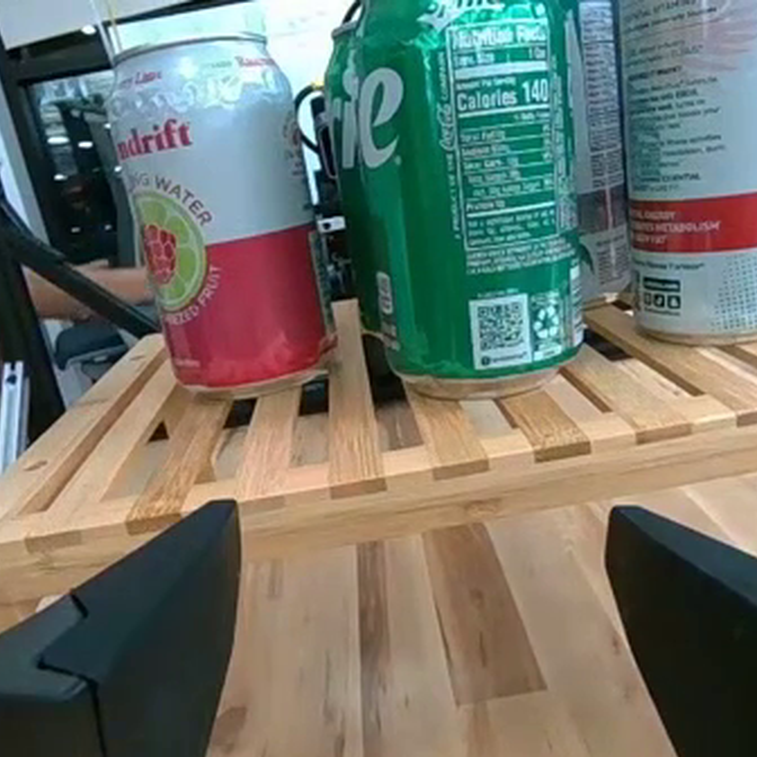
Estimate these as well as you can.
Prompt: Looking at the image, how far left or right of the fingertips is the white-and-red can at pixel (x=203, y=109), in cm? No need to be exact. Answer in a sentence.
Response: Laterally, the white-and-red can at pixel (x=203, y=109) lies away from the gripper tips by 7 cm to the left.

Prompt: How far away from the viewer does the green can at pixel (x=462, y=98) sit, in cm? No need to be exact. Answer in a sentence.
Response: Relative to the camera, the green can at pixel (x=462, y=98) sits at a depth of 20 cm.

Prompt: Does the green can at pixel (x=462, y=98) lie on the left-hand or right-hand side of the gripper? Answer in a sentence.
Response: Aligning the TCP with the green can at pixel (x=462, y=98) requires a shift to the right.

Prompt: How far in front of the end effector tip, along its axis, is the white-and-red can at pixel (x=203, y=109), in cm? No need to be exact. Answer in a sentence.
Response: The gripper's remaining advance to be level with the white-and-red can at pixel (x=203, y=109) is 16 cm.

